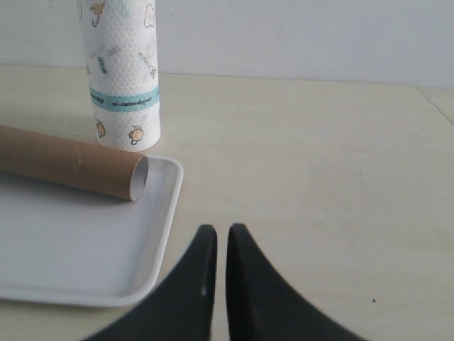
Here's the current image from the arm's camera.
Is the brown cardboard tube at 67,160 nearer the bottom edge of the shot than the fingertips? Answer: Nope.
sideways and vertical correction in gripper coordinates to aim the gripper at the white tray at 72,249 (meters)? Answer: Aligning the claw with the white tray at 72,249 in the end effector's frame takes 0.138 meters to the left and 0.120 meters down.
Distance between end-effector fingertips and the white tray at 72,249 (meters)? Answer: Roughly 0.251 meters.
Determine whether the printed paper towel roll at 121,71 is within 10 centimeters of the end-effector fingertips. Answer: nope
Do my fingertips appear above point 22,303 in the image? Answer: Yep.
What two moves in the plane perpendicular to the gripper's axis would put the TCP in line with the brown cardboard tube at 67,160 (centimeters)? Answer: Move 15.7 centimeters to the left and 5.8 centimeters down.
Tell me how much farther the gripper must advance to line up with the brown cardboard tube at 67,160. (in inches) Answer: 9.2 inches more.
